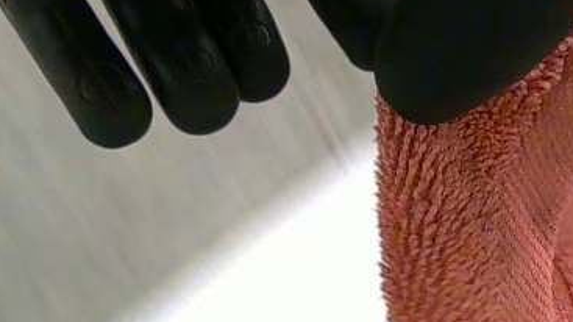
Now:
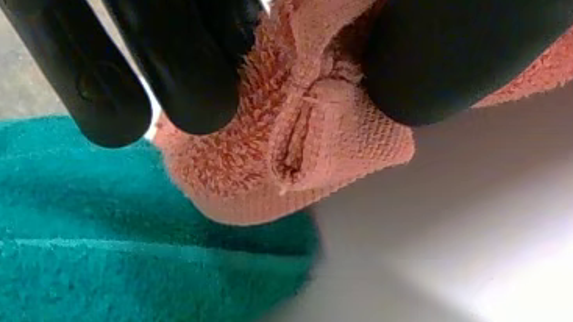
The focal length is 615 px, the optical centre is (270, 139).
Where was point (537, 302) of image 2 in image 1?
out of view
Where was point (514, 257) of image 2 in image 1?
out of view
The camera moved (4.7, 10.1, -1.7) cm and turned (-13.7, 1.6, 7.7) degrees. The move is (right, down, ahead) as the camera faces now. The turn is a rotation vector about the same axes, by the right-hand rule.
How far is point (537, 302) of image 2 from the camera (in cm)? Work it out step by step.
Match in image 1: out of view, so can't triangulate
Estimated depth ≈ 18.8 cm
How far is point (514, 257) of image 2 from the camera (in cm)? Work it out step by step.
Match in image 1: out of view, so can't triangulate
Estimated depth ≈ 20.3 cm
